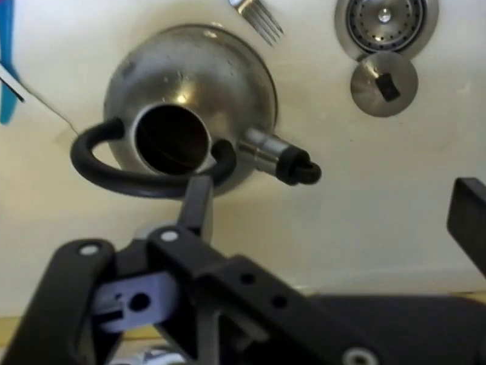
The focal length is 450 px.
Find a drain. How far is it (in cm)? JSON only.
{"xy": [387, 2], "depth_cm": 48.6}
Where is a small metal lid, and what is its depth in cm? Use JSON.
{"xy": [384, 78], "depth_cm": 47.7}
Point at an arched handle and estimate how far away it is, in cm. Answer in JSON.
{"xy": [128, 183], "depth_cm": 33.5}
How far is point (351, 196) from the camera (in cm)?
54.8
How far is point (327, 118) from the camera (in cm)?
53.4
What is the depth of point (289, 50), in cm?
51.2
